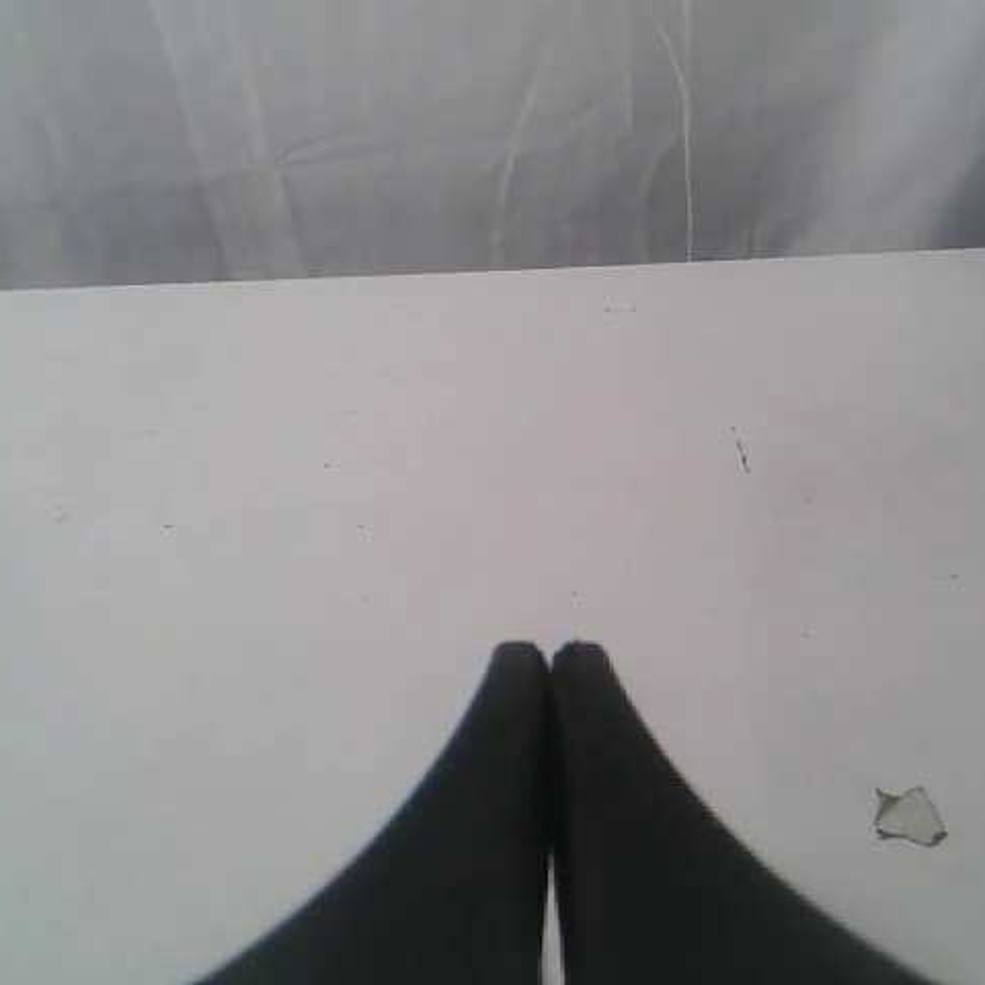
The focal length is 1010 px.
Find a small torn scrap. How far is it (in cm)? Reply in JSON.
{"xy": [910, 815], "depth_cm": 31.8}
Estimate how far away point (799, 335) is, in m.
0.63
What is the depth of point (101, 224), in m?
0.84
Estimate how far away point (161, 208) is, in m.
0.83
